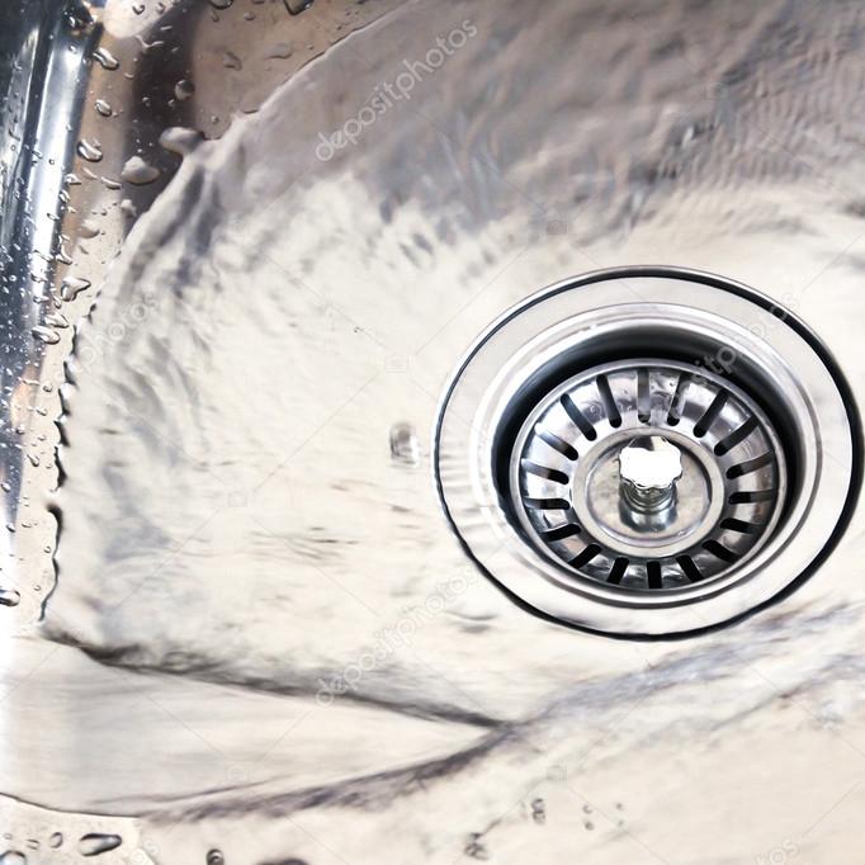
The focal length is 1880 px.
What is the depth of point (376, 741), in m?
0.464
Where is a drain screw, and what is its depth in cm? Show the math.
Location: (650, 474)
Edge pixels: (646, 516), (653, 436)
Apparent span = sqrt((653 - 646)**2 + (516 - 436)**2) = 80 px
Physical span ~ 2.1 cm
Distance = focal length * physical span / apparent span = 1880 * 2.1 / 80 = 49.4 cm
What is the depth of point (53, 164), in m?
0.522
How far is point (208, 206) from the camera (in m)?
0.515
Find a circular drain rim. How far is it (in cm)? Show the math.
Location: (630, 334)
Edge pixels: (436, 439), (860, 435)
Apparent span = sqrt((860 - 436)**2 + (439 - 435)**2) = 424 px
Physical span ~ 11.3 cm
Distance = focal length * physical span / apparent span = 1880 * 11.3 / 424 = 50.1 cm
